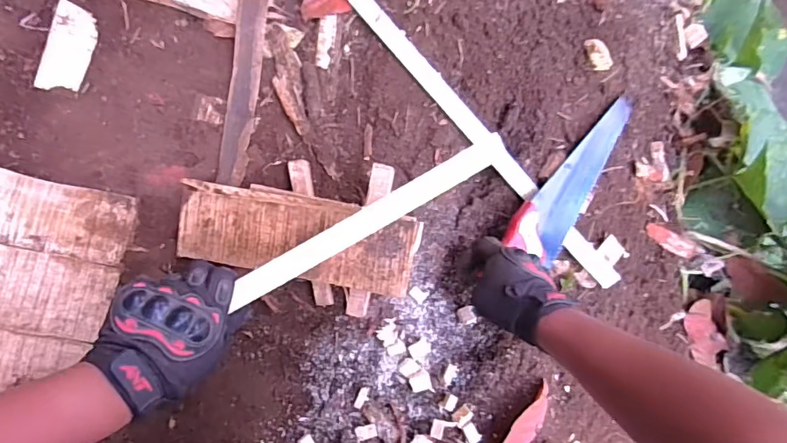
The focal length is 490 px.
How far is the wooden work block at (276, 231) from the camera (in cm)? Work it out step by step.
Edge pixels: (179, 212), (414, 259)
Actual size ≈ 28.1 cm
Size in pixels = √((414 - 179)² + (259 - 212)²) = 240 px
Depth = focal length × actual size / size in pixels = 490 × 28.1 / 240 = 57.4 cm
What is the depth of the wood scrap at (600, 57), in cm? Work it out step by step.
Edge pixels: (592, 38), (604, 72)
Actual size ≈ 5.7 cm
Size in pixels = √((604 - 592)² + (72 - 38)²) = 36 px
Depth = focal length × actual size / size in pixels = 490 × 5.7 / 36 = 77.6 cm
